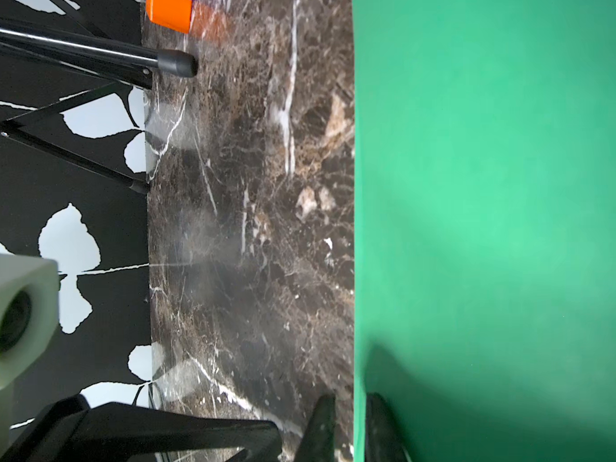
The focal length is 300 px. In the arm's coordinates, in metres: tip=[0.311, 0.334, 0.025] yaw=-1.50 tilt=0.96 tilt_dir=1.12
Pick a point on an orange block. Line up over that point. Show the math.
Orange block: at (168, 7)
Spot straight below the gripper: (375, 389)
Gap right in the picture ≈ -0.211 m
Gap up in the picture ≈ 0.210 m
Picture right, in the arm's axes = (cos(yaw), sin(yaw)) = (cos(-1.50), sin(-1.50)) = (0.071, -0.997)
Picture up, in the arm's axes = (-sin(yaw), cos(yaw)) = (0.997, 0.071)
Move = gap right × picture right + gap up × picture up = -0.211 × (0.071, -0.997) + 0.210 × (0.997, 0.071) = (0.194, 0.225) m
New position = tip + move = (0.311, 0.334) + (0.194, 0.225) = (0.505, 0.559) m
Distance to move = √(0.194² + 0.225²) = 0.297 m
Lined up to begin with (within 0.02 m)? 0.297 ≥ 0.02, so no
